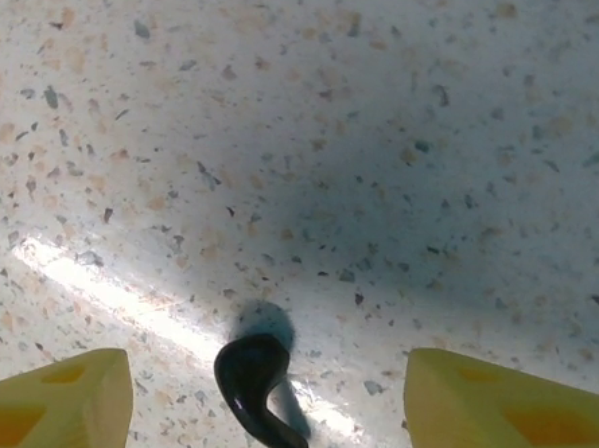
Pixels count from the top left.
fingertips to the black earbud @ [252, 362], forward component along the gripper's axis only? 0.017 meters
